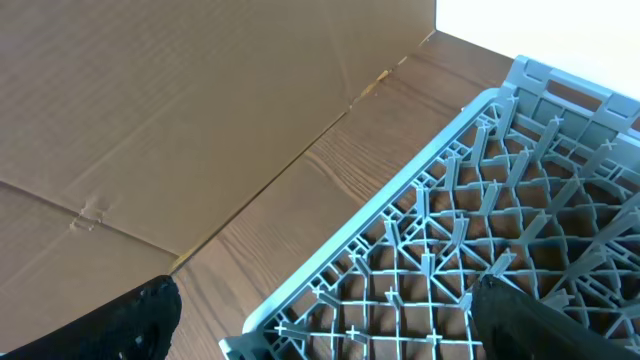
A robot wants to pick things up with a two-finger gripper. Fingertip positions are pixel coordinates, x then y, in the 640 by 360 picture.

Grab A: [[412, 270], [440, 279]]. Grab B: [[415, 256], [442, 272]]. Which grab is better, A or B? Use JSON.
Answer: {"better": "B", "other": "slips"}

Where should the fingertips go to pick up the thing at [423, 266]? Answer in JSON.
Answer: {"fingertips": [[415, 258], [442, 264]]}

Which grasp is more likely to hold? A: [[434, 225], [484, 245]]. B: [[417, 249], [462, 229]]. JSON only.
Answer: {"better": "A", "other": "finger_hits_object"}

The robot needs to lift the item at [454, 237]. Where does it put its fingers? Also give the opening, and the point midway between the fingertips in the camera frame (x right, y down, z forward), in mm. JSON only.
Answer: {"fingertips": [[447, 255], [456, 211]], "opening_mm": 60, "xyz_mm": [161, 65, 404]}

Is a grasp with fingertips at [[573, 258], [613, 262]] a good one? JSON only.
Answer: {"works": false, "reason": "slips"}

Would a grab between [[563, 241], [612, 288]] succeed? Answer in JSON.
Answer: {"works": true}

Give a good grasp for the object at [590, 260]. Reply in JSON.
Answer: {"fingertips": [[578, 247], [609, 273]]}

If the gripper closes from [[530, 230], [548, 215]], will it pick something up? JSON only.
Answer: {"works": false, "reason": "finger_hits_object"}

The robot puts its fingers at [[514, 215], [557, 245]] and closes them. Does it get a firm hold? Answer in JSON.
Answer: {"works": true}

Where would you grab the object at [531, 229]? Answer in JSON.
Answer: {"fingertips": [[520, 220], [548, 239]]}

